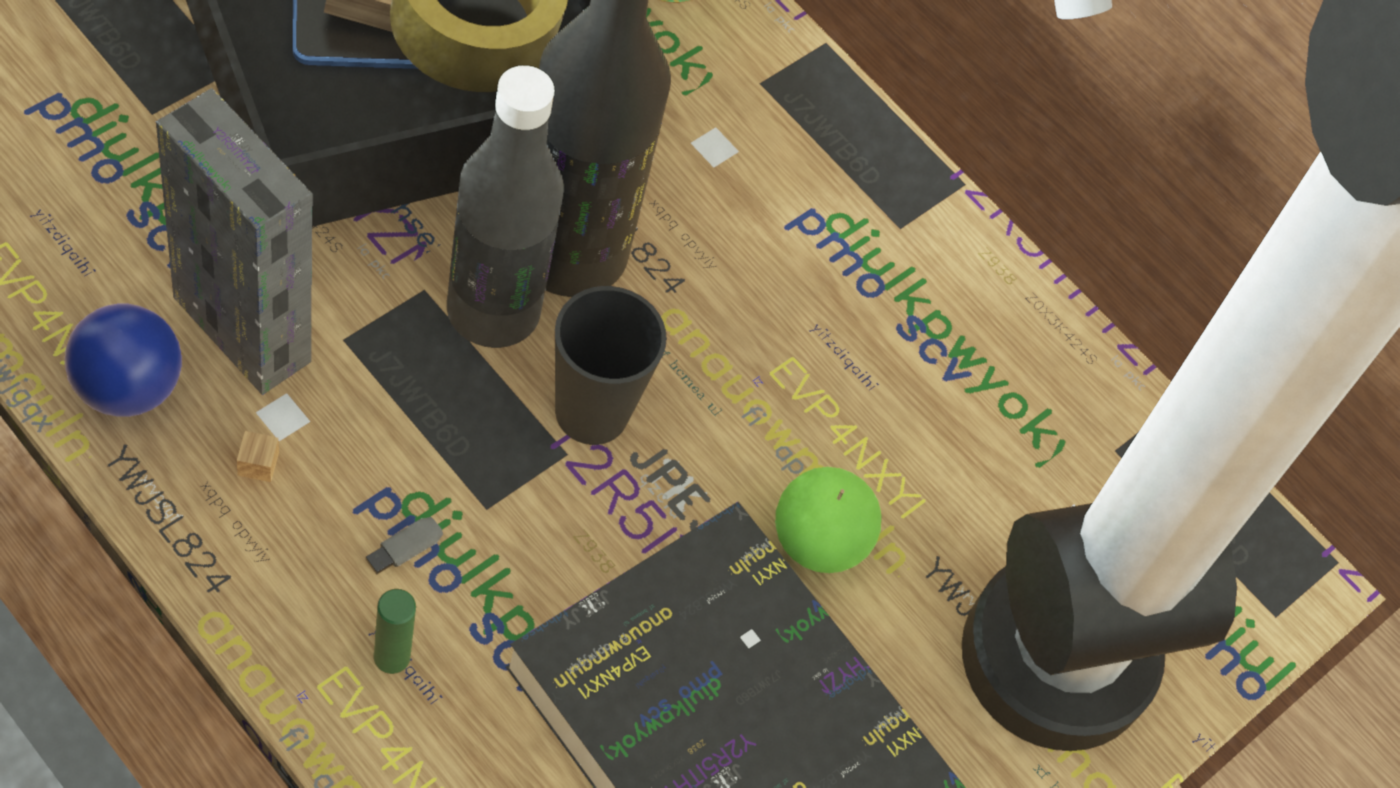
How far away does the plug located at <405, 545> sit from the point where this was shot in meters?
1.28 m.
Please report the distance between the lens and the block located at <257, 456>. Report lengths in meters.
1.28 m.
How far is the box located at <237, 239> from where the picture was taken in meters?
1.19 m.
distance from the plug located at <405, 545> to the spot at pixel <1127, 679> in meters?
0.43 m.
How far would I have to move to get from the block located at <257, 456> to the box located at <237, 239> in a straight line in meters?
0.15 m.
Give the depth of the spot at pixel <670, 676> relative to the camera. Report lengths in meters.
1.24 m.
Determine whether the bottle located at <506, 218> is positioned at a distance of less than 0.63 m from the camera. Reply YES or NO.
NO.
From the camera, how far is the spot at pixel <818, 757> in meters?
1.23 m.
